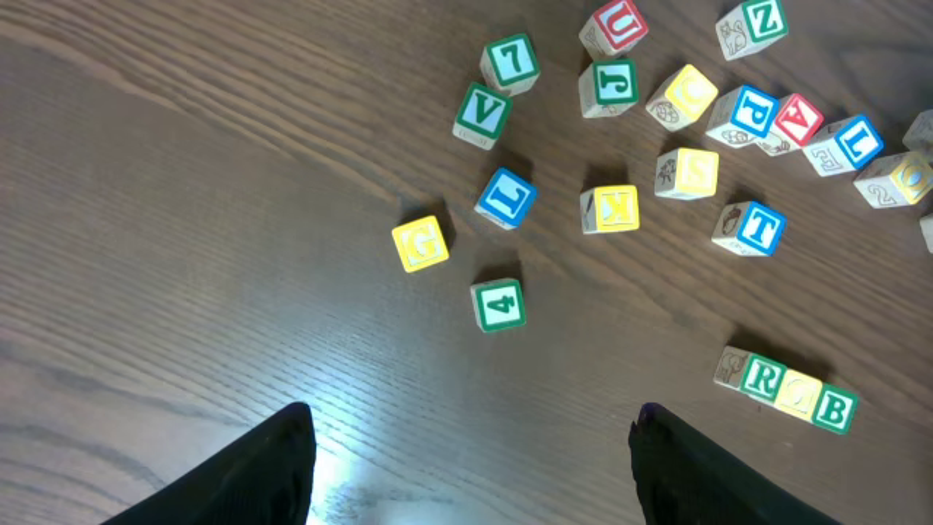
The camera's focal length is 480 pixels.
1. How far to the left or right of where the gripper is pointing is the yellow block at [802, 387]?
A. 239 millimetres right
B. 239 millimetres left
A
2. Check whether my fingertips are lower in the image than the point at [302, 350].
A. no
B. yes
B
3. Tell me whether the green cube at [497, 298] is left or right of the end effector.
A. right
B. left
A
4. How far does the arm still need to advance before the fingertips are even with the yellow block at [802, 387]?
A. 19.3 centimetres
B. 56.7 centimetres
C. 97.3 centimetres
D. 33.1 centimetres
A
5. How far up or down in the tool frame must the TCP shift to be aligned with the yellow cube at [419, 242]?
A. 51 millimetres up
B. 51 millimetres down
B
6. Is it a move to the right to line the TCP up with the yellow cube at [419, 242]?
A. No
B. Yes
A
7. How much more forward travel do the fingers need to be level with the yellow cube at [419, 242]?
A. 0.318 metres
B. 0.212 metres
B
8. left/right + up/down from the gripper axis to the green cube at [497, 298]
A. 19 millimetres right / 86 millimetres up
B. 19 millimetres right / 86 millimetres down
B
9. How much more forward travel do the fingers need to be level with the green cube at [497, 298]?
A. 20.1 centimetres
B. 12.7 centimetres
A
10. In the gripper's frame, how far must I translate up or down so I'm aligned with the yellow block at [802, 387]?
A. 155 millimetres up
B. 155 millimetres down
B
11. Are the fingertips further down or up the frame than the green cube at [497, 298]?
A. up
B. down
B
